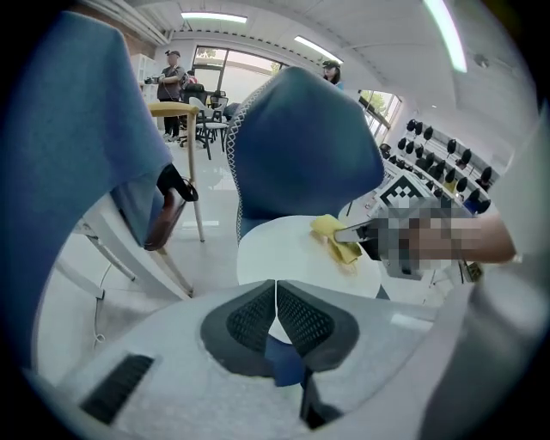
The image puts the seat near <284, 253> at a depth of twenty-eight centimetres.
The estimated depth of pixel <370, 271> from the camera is thirty-one centimetres.
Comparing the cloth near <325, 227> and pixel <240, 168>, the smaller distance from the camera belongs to pixel <240, 168>.
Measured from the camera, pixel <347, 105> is twenty-six centimetres away.
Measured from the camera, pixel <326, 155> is twenty-nine centimetres away.
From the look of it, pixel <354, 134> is twenty-nine centimetres from the camera.
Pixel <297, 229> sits thirty-five centimetres from the camera.
